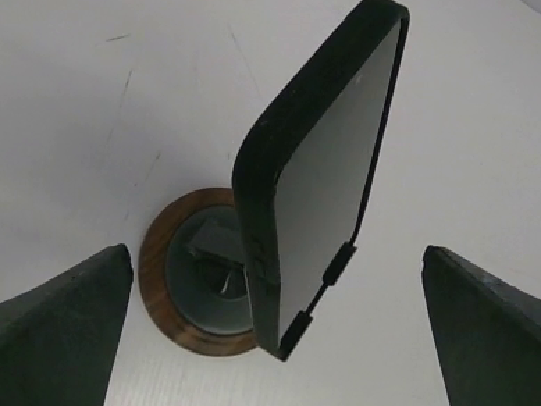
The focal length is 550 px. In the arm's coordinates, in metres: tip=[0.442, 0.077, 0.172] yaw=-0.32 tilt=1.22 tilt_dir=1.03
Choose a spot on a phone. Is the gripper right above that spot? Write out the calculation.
Phone: at (320, 167)
Going straight down, the gripper lands at: (272, 260)
Offset right in the image ≈ 0.008 m
Offset up in the image ≈ 0.024 m
Image right, in the arm's axes = (cos(yaw), sin(yaw)) = (cos(-0.32), sin(-0.32)) = (0.949, -0.315)
Image up, in the arm's axes = (-sin(yaw), cos(yaw)) = (0.315, 0.949)
Move = offset right × image right + offset up × image up = 0.008 × (0.949, -0.315) + 0.024 × (0.315, 0.949) = (0.015, 0.020) m
Target = tip + move = (0.442, 0.077) + (0.015, 0.020) = (0.457, 0.097) m
Length of the move = √(0.015² + 0.020²) = 0.025 m
Lined up (within 0.02 m)? 0.025 ≥ 0.02, so no
